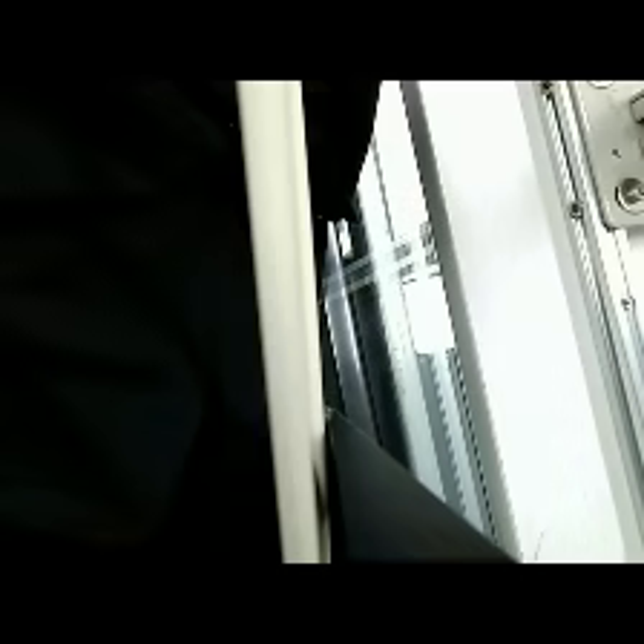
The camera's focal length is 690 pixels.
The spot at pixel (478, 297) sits 34 cm from the camera.
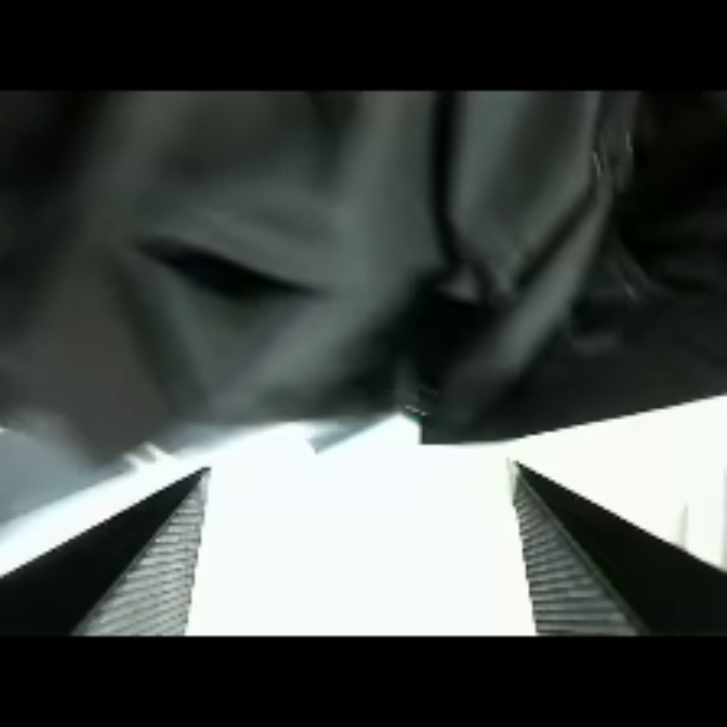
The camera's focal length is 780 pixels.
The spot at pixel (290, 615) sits 34 cm from the camera.
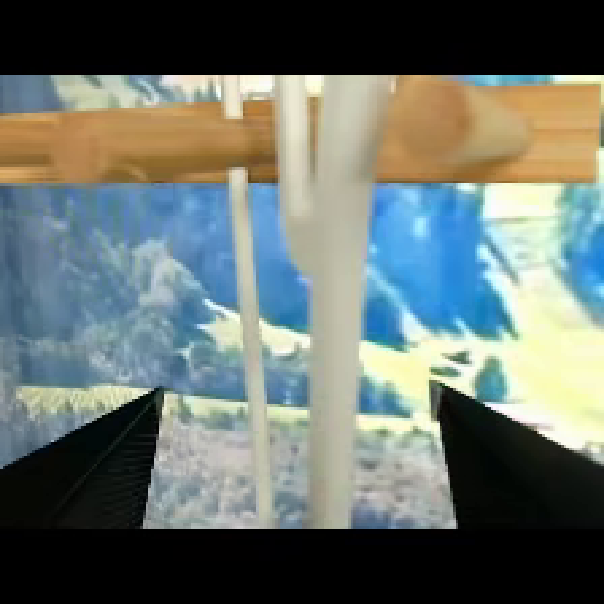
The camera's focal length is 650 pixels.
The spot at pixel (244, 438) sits 20 cm from the camera.
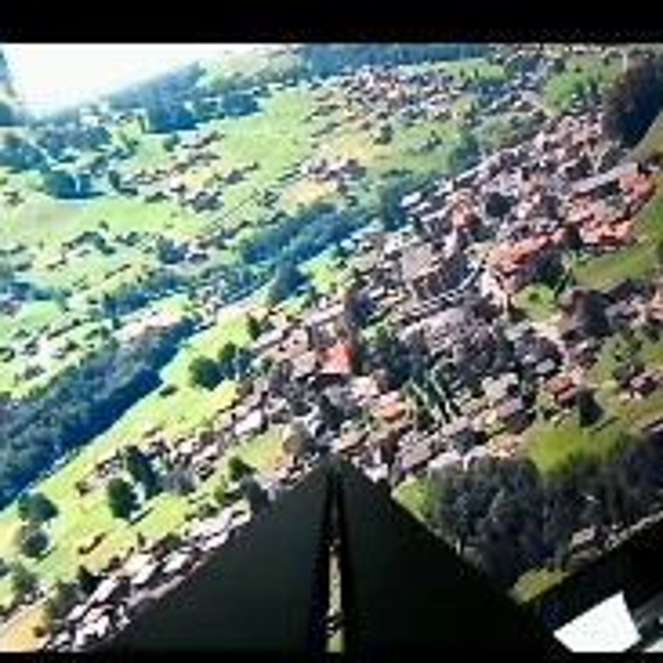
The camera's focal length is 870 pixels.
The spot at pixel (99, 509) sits 30 cm from the camera.
